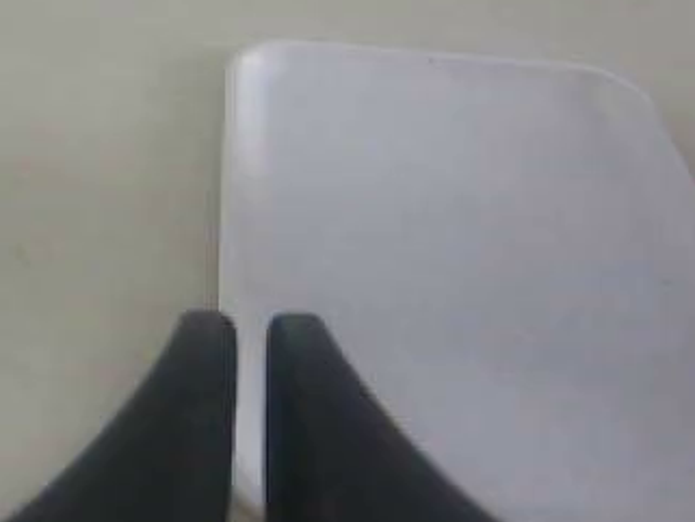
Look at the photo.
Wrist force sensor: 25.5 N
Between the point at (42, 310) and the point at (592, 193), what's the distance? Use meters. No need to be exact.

About 0.23 m apart.

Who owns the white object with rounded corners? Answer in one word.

Unknown

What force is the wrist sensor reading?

25.5 N

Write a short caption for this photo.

Gripper over a flat white object

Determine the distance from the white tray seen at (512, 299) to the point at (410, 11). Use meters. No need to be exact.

Roughly 0.22 m.

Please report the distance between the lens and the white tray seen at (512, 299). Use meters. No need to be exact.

Roughly 0.40 m from the viewpoint.

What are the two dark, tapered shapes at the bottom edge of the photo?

Gripper fingers

